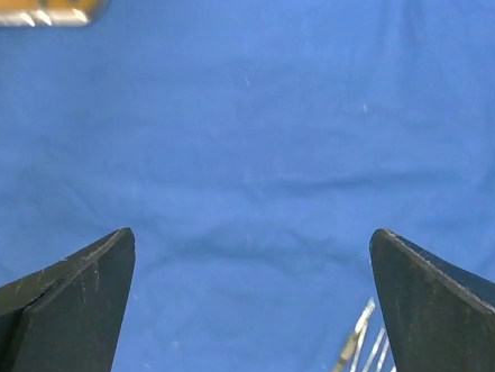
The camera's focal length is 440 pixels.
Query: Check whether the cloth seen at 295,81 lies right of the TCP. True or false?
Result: True.
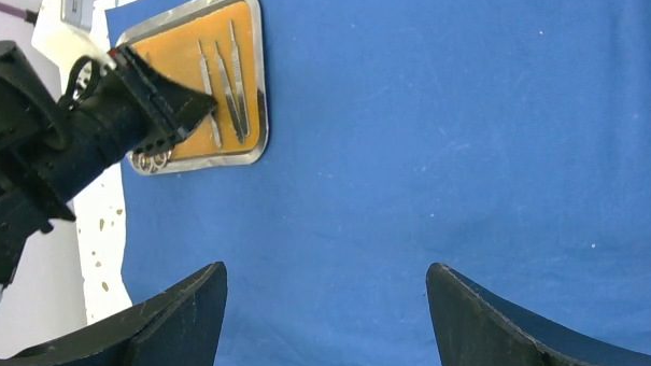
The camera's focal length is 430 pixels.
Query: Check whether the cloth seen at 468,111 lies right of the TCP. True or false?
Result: True.
